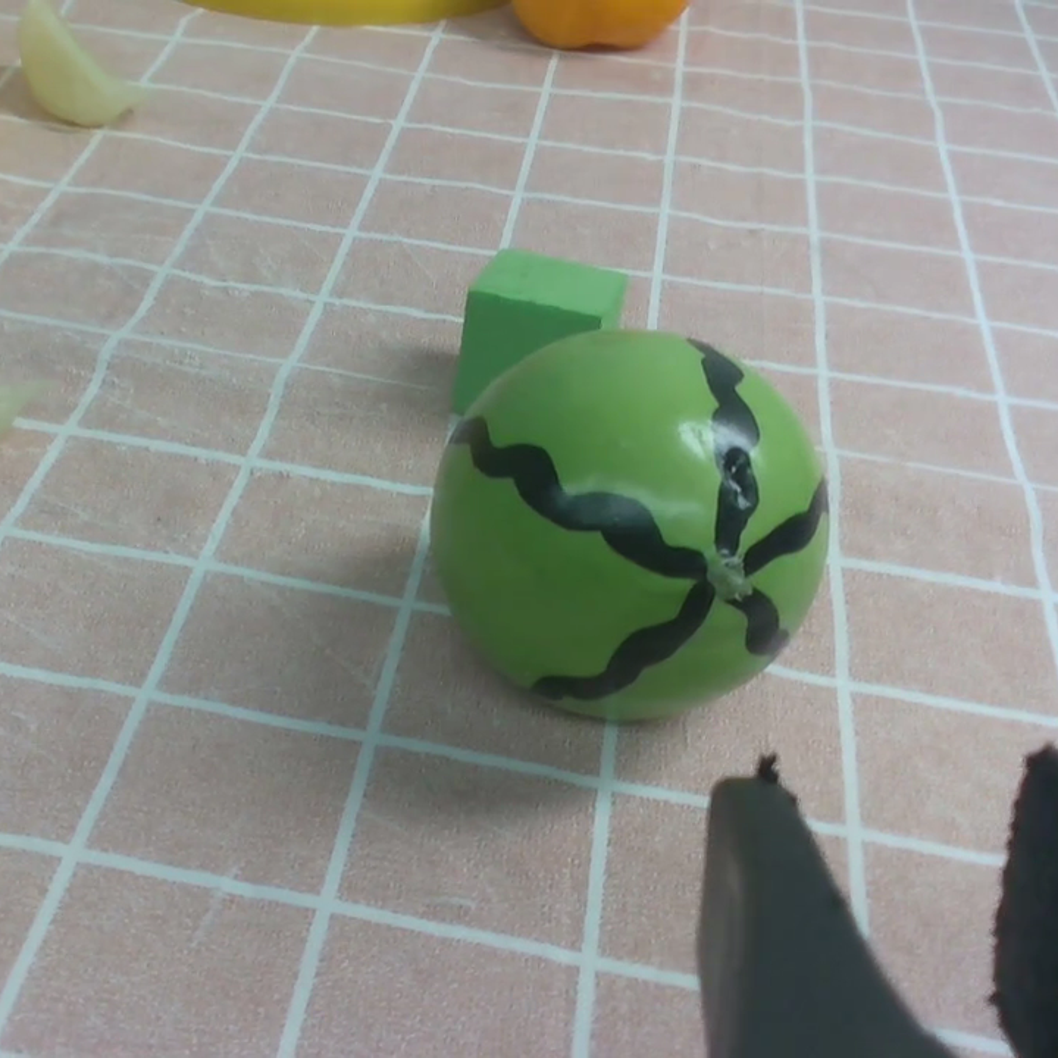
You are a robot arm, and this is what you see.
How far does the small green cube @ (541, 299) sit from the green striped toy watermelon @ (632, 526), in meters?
0.086m
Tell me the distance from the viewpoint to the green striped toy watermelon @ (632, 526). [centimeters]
20.3cm
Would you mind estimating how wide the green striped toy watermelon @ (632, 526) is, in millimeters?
64mm
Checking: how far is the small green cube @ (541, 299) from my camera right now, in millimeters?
275mm
